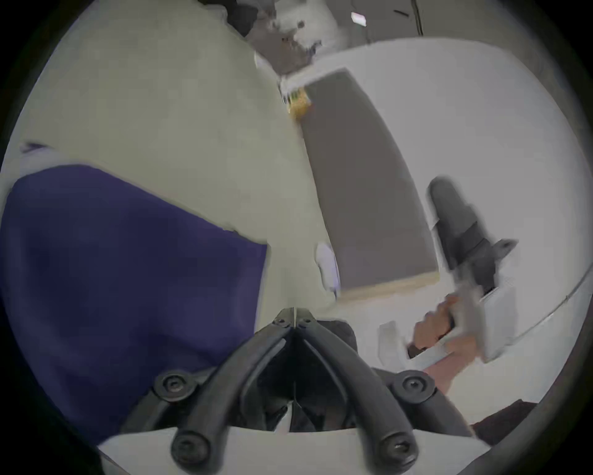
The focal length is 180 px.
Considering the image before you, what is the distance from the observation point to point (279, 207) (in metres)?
0.41

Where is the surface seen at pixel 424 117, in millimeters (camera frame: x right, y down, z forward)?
(619, -585, 562)

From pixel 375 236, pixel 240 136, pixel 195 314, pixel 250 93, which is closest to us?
pixel 195 314

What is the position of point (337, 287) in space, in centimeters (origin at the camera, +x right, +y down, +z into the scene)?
(15.1, 18.2, 62.2)

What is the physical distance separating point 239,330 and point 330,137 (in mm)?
784

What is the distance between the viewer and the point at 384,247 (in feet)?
1.87

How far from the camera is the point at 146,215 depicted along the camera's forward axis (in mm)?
138

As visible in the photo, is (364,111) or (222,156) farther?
(364,111)

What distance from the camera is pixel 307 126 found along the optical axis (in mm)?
759

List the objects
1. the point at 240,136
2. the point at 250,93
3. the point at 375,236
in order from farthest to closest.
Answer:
the point at 375,236 > the point at 250,93 > the point at 240,136

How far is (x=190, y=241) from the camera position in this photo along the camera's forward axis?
0.18 m

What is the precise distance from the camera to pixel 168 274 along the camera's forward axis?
150 millimetres

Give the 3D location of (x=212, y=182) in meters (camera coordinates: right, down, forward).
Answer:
(-0.129, -0.085, 0.241)

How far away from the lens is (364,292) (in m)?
0.59

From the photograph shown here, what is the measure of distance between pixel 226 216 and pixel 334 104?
823 mm

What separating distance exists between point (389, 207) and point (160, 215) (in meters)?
0.64

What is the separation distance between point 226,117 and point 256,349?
400mm

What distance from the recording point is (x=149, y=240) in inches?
5.40

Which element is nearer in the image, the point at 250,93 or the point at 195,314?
the point at 195,314

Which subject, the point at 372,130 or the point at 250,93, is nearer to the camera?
the point at 250,93

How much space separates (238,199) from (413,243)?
56.4cm

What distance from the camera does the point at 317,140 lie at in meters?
0.72

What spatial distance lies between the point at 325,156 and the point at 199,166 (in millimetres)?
601
